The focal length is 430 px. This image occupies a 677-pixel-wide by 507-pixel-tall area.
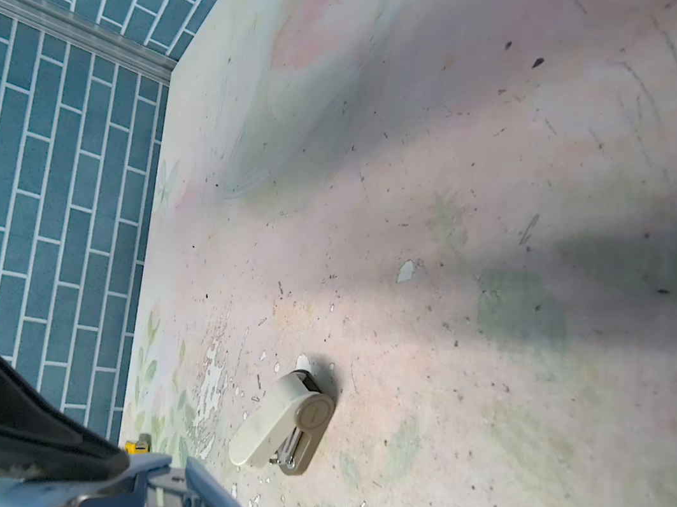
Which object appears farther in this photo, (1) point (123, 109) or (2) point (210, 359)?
(1) point (123, 109)

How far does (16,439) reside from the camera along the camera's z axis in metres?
0.080

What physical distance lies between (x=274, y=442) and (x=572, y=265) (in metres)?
0.171

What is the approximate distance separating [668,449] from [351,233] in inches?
7.05

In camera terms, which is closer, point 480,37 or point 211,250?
point 480,37

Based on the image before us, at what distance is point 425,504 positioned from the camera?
0.662 ft

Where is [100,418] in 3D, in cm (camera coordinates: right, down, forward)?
(-40.8, 26.5, 64.8)

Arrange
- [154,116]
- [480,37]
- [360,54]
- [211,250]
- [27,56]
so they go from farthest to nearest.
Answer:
1. [154,116]
2. [27,56]
3. [211,250]
4. [360,54]
5. [480,37]

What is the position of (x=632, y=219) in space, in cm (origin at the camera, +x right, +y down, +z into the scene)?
(9.7, -0.9, 17.6)

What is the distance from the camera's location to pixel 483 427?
193 mm

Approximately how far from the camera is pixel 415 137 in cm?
26.6

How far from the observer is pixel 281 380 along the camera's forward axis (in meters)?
0.259

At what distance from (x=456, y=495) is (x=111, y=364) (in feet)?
2.164

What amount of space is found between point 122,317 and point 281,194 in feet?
1.611

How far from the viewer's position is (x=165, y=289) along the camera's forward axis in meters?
0.562

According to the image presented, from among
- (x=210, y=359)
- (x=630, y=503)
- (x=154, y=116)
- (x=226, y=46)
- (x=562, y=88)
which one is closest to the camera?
(x=630, y=503)

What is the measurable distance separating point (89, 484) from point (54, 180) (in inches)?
28.67

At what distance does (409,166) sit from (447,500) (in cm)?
16.4

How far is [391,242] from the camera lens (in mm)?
260

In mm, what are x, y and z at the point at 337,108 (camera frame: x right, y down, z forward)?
(-5, -96, 333)

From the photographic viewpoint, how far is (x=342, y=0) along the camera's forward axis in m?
0.360

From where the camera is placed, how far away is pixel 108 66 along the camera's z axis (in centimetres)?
75.1

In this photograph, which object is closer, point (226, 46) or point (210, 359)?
point (210, 359)
